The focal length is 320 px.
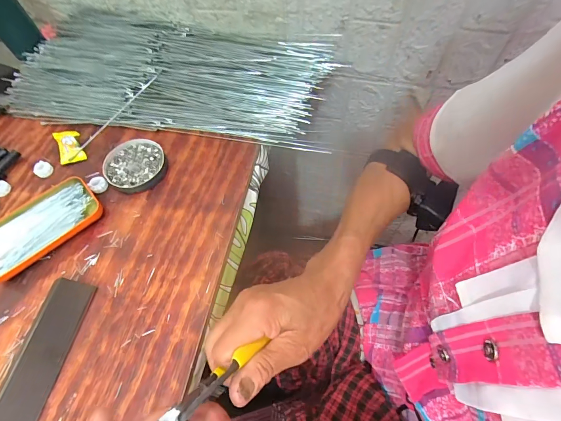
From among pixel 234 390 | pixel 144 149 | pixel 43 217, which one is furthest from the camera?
pixel 144 149

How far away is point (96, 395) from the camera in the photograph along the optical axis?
1.028ft

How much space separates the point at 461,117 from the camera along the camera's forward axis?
27.1 cm

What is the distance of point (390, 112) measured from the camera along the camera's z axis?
628 millimetres

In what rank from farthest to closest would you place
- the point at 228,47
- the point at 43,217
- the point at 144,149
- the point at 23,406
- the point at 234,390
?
the point at 228,47 → the point at 144,149 → the point at 43,217 → the point at 23,406 → the point at 234,390

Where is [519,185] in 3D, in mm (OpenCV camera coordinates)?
(165, -17, 217)

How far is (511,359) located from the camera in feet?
0.656

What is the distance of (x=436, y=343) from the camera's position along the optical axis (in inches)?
11.38

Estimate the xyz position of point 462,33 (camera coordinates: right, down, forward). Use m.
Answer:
(0.271, -0.263, 0.469)

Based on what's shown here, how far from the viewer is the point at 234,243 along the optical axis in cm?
41.3

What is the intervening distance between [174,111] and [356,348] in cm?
44.3

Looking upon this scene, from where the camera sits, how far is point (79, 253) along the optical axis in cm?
38.8

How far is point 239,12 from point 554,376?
580 mm

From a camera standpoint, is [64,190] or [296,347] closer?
[296,347]

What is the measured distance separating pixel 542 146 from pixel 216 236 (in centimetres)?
31.7

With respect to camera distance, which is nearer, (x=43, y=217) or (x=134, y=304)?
(x=134, y=304)

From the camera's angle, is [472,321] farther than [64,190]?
No

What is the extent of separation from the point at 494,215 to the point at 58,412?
429 mm

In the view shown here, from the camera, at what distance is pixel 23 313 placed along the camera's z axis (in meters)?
0.352

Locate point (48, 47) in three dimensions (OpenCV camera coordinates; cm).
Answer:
(-38.5, -27.1, 52.4)

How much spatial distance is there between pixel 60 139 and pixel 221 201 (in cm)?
26.3

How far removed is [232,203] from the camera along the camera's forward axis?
16.10 inches

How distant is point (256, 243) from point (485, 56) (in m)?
0.927
